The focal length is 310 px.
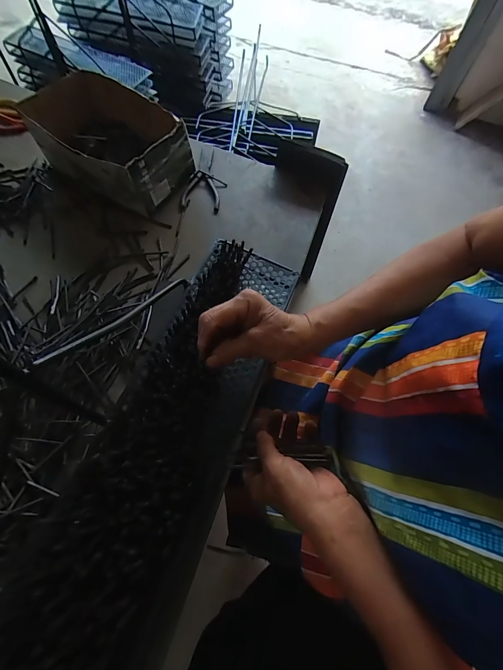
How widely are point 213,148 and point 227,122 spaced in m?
0.95

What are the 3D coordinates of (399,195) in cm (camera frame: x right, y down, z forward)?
(73.8, -69.4, 152.8)

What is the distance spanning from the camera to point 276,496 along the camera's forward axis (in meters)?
0.29

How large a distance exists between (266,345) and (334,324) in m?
0.08

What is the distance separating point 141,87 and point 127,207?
45.17 inches

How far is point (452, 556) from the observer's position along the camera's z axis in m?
0.20

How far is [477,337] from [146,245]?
554 mm

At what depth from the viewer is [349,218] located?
144.6 centimetres

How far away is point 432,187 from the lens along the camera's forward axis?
1.55 m

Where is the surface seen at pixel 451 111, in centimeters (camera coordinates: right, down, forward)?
(112.6, -125.6, 172.4)

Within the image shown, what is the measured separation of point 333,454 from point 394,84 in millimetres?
2597

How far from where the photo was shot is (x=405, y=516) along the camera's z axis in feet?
0.82

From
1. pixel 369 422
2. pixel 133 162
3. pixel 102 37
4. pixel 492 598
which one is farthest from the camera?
pixel 102 37

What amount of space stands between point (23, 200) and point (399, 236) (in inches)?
54.67

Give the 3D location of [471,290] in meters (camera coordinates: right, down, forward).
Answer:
(0.183, -0.037, 0.254)

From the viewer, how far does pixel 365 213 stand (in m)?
1.47

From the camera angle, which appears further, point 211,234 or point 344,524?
point 211,234

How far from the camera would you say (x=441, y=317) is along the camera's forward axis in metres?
0.24

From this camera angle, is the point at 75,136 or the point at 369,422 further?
the point at 75,136

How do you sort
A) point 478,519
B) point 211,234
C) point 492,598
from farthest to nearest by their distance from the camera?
point 211,234 > point 478,519 > point 492,598

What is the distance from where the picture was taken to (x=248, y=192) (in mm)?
678

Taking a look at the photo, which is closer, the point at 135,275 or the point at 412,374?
the point at 412,374

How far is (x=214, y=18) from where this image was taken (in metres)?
1.55
